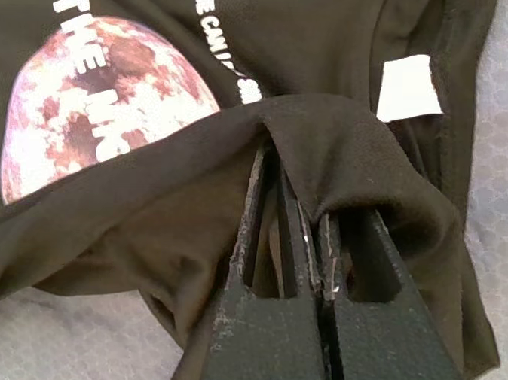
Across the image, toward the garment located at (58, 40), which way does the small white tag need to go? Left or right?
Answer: left
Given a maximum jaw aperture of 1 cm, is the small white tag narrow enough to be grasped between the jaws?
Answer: no
